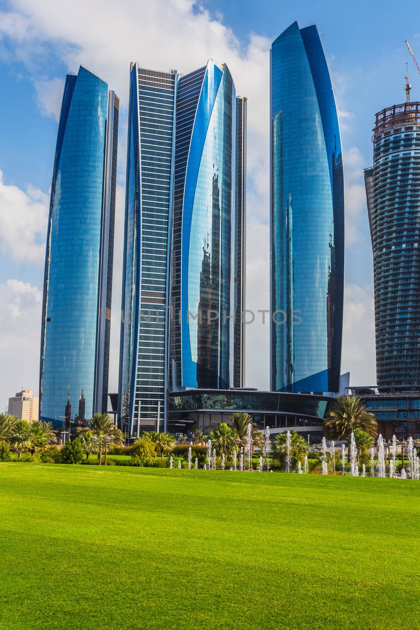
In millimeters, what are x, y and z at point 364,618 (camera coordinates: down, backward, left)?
(7897, -15469, -4028)

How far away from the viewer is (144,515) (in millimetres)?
28797

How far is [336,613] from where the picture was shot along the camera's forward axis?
51.7 feet

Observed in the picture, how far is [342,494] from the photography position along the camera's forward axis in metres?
40.2

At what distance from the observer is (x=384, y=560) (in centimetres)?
2069

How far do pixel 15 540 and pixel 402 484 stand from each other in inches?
1279

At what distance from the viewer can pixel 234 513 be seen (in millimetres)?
30438

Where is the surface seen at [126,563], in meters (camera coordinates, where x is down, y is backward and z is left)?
(8.28, -19.81, 2.80)

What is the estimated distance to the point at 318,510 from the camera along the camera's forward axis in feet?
106

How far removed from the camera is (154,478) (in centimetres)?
4875

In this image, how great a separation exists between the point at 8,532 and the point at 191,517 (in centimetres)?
872

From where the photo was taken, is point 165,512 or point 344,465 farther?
point 344,465

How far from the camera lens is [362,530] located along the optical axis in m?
26.5

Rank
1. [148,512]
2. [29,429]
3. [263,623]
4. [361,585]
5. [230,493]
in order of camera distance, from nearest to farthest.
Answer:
[263,623] → [361,585] → [148,512] → [230,493] → [29,429]

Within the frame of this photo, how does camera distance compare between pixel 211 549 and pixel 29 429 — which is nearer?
pixel 211 549

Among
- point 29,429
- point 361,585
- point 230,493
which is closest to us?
point 361,585

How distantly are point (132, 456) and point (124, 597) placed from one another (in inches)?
2265

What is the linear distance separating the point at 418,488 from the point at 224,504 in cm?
1832

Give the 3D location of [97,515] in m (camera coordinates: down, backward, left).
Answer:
(9.65, -28.59, 5.42)

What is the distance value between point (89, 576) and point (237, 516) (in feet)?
40.2

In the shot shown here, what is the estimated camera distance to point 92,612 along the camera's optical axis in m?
15.6

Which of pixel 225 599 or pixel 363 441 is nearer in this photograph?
pixel 225 599

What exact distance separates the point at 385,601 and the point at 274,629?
390 centimetres
